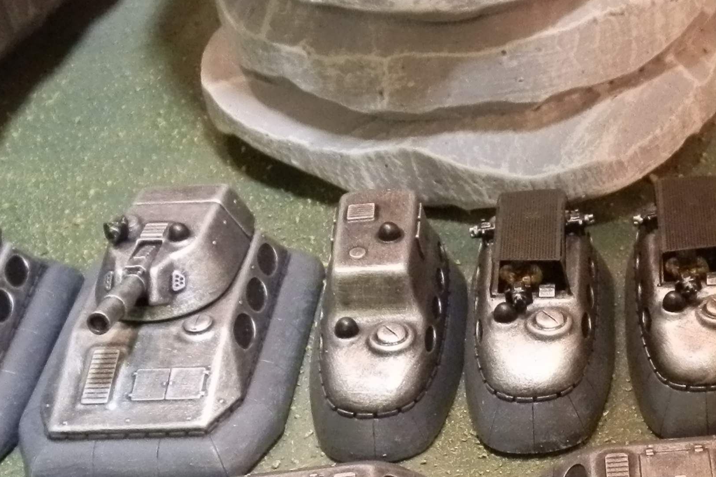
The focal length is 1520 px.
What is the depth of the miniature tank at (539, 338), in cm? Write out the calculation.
Edges: (541, 190), (539, 455)
True size ≈ 6.0 cm
Size in the image = √((541 - 539)² + (455 - 190)²) = 265 px
Depth = focal length × true size / size in the image = 1520 × 6.0 / 265 = 34.4 cm
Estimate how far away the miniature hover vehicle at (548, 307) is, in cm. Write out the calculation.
Edges: (540, 190), (540, 456)
True size ≈ 6.0 cm
Size in the image = 456 - 190 = 266 px
Depth = focal length × true size / size in the image = 1520 × 6.0 / 266 = 34.3 cm
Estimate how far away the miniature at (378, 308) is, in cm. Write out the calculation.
Edges: (404, 189), (382, 460)
True size ≈ 6.2 cm
Size in the image = √((404 - 382)² + (460 - 189)²) = 272 px
Depth = focal length × true size / size in the image = 1520 × 6.2 / 272 = 34.6 cm
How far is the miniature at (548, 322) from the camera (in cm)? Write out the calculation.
Edges: (554, 189), (533, 456)
True size ≈ 6.1 cm
Size in the image = √((554 - 533)² + (456 - 189)²) = 268 px
Depth = focal length × true size / size in the image = 1520 × 6.1 / 268 = 34.6 cm
